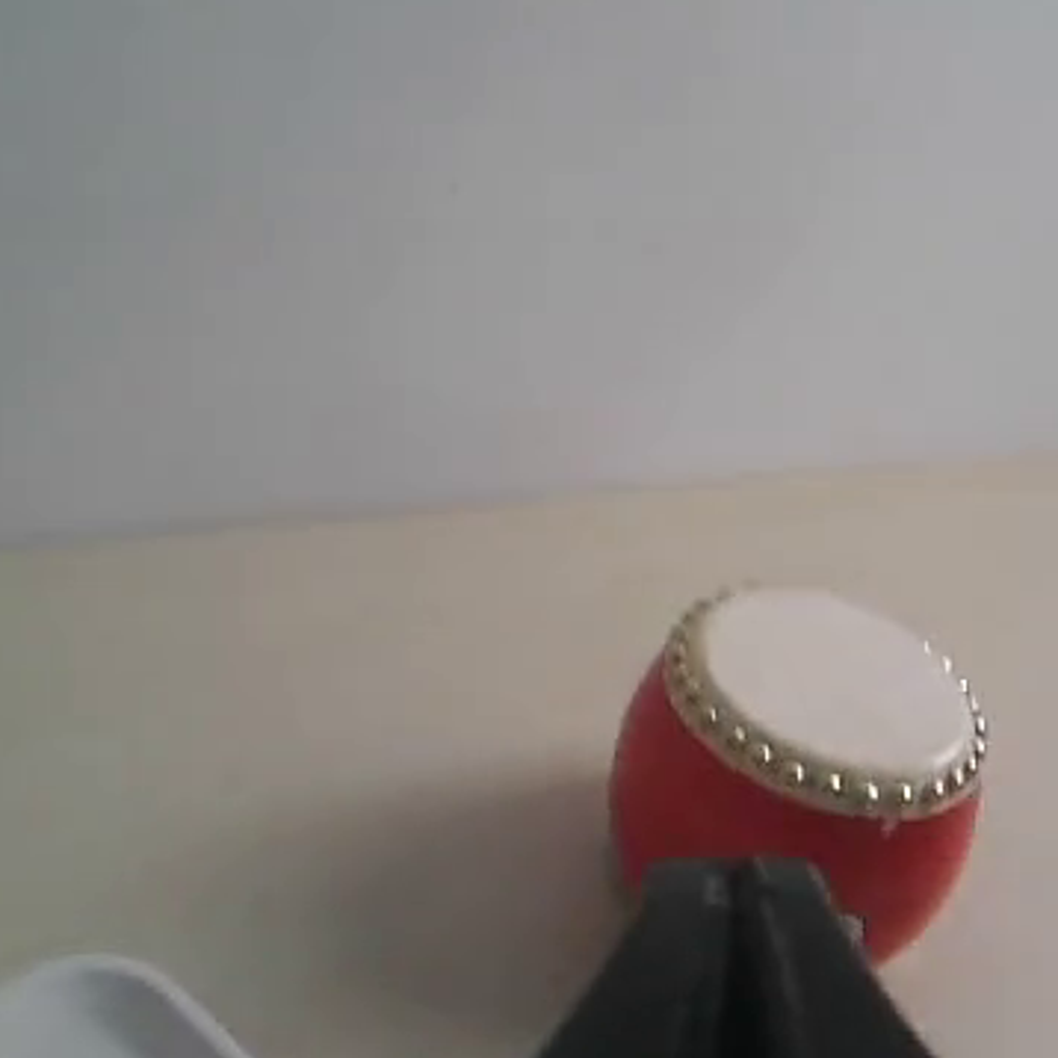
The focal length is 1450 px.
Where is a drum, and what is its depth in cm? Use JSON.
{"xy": [802, 755], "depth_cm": 48.7}
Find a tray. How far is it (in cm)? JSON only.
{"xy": [119, 1044], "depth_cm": 45.0}
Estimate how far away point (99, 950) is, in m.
0.47
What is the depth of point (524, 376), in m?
0.70
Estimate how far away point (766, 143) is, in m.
0.70
